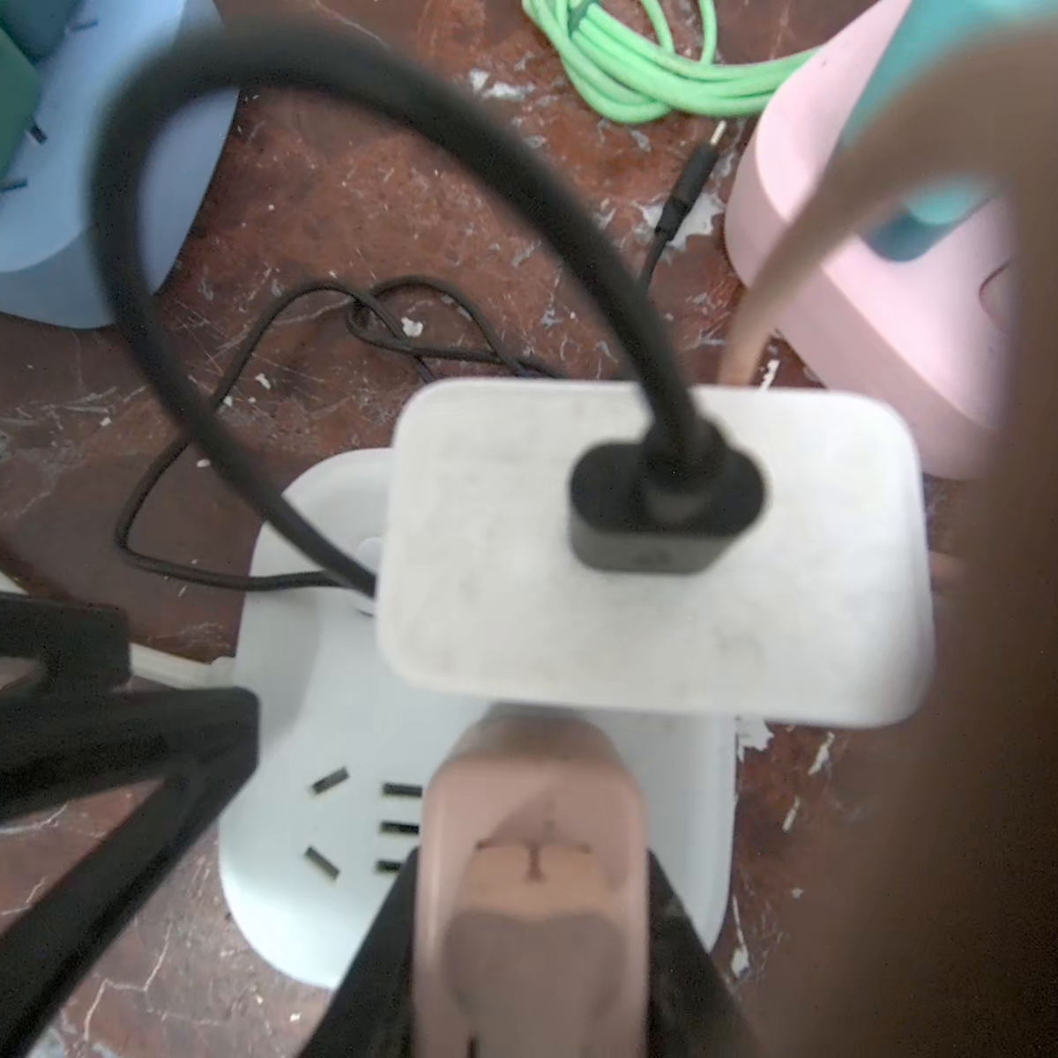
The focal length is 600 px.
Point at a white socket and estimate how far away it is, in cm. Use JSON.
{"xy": [319, 787], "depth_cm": 11.3}
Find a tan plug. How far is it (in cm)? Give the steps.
Position in the image: (535, 825)
Endpoints: (416, 882), (648, 882)
Size in the image = 648 - 416 = 232 px
True size: about 2.6 cm
Distance from the camera = focal length * true size / size in the image = 600 * 2.6 / 232 = 6.7 cm
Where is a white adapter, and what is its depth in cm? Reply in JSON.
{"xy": [659, 587], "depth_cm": 5.8}
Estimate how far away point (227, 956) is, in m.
0.138
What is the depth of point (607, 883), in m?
0.064
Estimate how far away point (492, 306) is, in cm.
16.0
